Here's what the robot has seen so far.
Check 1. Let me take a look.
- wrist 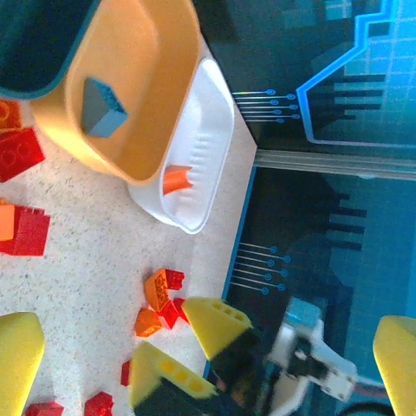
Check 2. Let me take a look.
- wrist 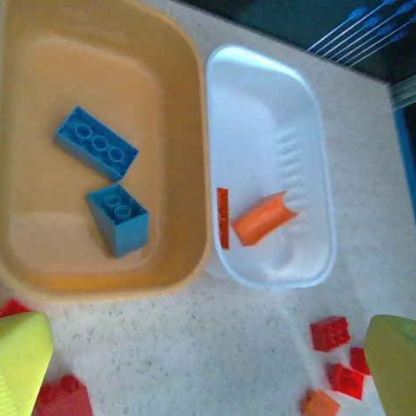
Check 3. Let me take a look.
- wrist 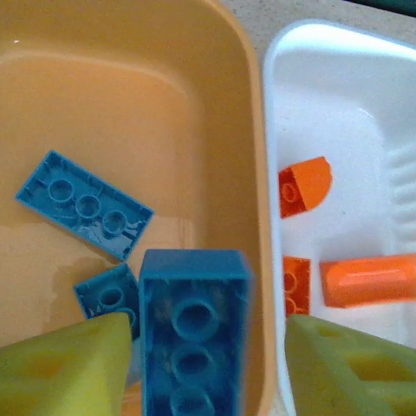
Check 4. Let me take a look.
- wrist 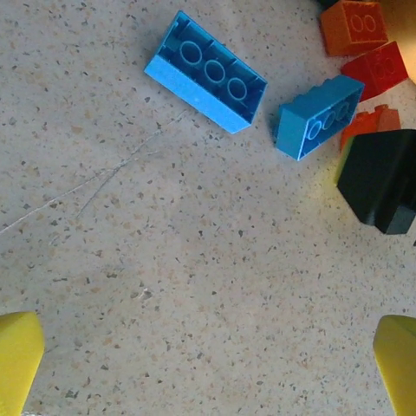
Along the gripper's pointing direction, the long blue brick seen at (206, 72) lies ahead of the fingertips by 13 centimeters.
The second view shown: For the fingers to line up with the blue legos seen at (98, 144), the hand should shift 9 centimeters to the left.
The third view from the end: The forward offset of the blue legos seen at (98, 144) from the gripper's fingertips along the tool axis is 21 centimeters.
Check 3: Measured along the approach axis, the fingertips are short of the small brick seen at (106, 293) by 7 centimeters.
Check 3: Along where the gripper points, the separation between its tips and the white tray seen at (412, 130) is 20 centimeters.
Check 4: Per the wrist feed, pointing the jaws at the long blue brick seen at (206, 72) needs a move up.
